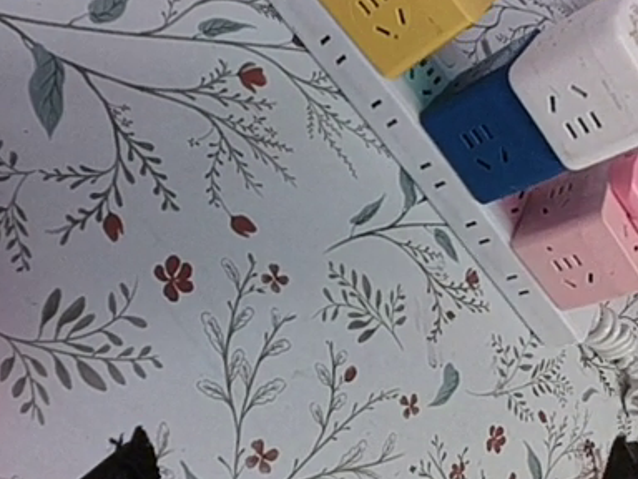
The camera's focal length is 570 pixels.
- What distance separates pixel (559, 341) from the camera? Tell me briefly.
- Roughly 34.0 cm.
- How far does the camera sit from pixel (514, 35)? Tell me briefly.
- Pixel (514, 35) sits about 42.1 cm away.
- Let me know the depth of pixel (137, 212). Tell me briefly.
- That's 21.4 cm.
